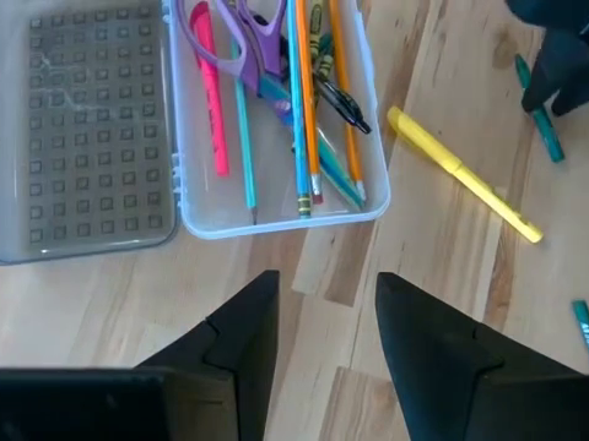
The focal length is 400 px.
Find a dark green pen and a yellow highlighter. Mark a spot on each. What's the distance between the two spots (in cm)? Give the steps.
Dark green pen: at (539, 115), depth ≈ 29.1 cm
Yellow highlighter: at (409, 129), depth ≈ 28.2 cm
Gap across the image ≈ 10.0 cm
Depth gap = 29.1 − 28.2 = 0.9 cm
Straight-line distance = √(gap across the image² + depth gap²) = √(10.0² + 0.9²) = 10.0 cm
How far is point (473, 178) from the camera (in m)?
0.277
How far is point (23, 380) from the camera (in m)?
0.034
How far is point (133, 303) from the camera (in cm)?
27.1
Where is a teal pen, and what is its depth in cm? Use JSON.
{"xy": [588, 331], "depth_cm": 26.2}
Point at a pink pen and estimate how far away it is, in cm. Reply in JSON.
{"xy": [201, 23], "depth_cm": 30.1}
